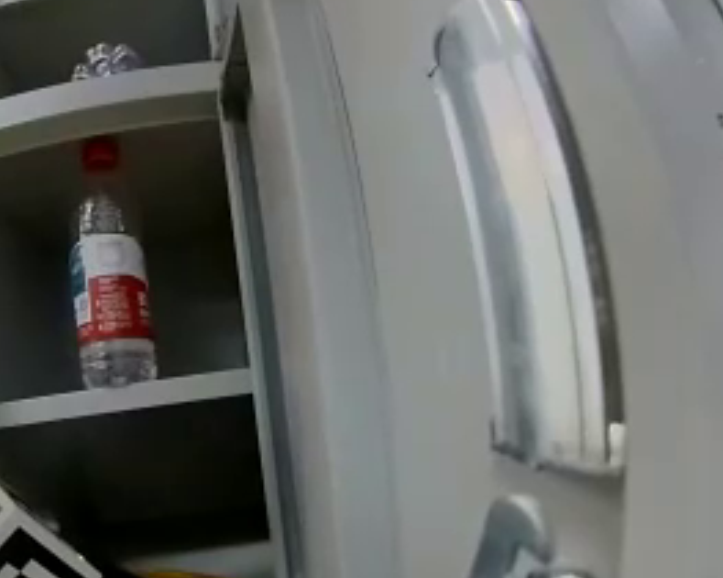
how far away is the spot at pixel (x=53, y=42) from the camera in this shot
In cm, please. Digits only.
40.4
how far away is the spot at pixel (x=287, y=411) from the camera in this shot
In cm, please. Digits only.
25.6
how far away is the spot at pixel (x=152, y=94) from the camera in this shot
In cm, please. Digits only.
29.1
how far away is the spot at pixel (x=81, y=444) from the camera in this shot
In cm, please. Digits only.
52.1
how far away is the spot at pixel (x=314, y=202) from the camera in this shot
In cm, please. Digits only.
15.5
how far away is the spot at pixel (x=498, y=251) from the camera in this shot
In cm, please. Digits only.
8.3
